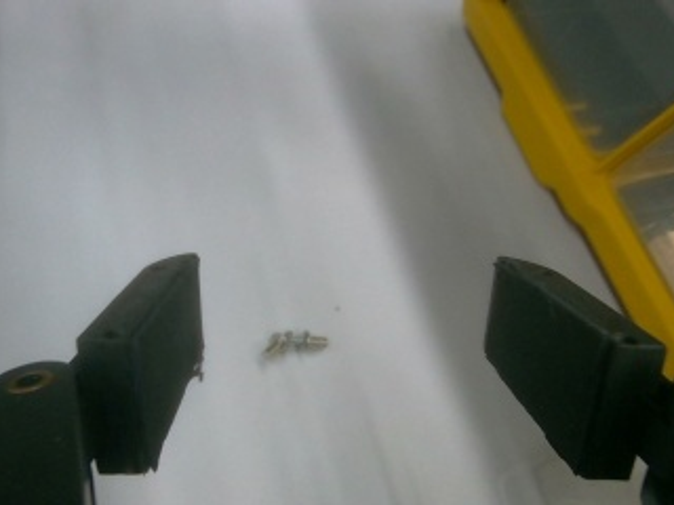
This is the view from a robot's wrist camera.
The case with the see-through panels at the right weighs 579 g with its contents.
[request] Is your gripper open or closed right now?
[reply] Open
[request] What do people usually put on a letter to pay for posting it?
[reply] A postage stamp
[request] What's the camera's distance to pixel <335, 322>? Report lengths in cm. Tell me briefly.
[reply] Around 20.0 cm.
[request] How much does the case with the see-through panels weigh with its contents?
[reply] It weighs 579 g with its contents.
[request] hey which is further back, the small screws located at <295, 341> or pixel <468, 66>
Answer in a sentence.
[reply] My answer is pixel <468, 66>.
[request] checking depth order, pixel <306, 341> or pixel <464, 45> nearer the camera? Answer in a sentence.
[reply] Pixel <306, 341> is in front.
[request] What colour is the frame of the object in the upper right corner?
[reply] Yellow
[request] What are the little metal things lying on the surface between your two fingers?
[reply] Small screws
